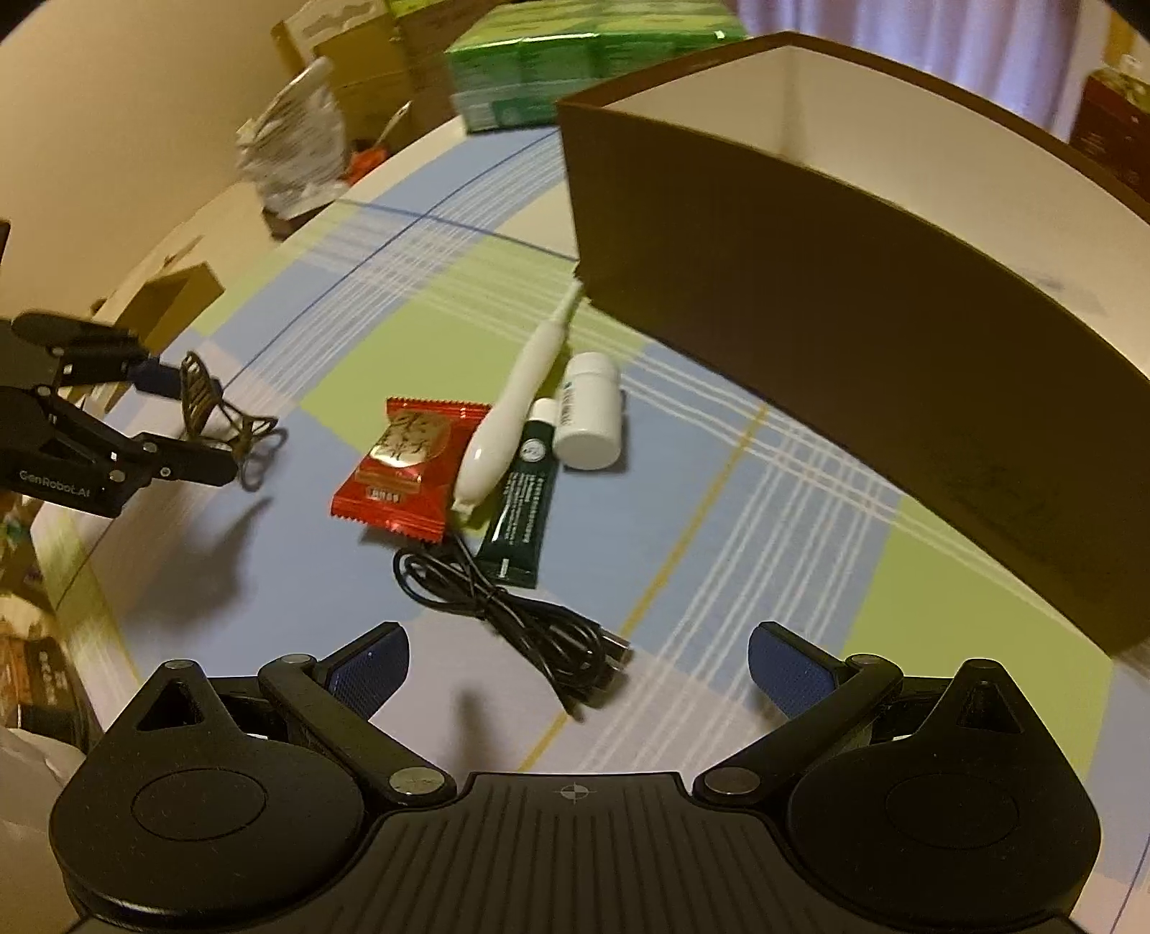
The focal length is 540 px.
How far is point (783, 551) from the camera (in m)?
0.200
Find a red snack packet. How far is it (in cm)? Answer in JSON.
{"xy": [401, 488], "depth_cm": 20.2}
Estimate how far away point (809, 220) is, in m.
0.148
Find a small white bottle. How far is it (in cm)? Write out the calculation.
Pixel: (589, 432)
Endpoints: (560, 410), (622, 411)
Span in the image = √((622 − 560)² + (411 − 410)²) = 62 px
Real span ≈ 2.5 cm
Distance = focal length × real span ÷ span in the image = 540 × 2.5 ÷ 62 = 21.8 cm
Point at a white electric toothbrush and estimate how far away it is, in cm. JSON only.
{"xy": [493, 445], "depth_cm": 21.1}
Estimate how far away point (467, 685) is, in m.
0.188
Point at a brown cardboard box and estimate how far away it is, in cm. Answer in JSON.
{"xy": [824, 222], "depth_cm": 14.4}
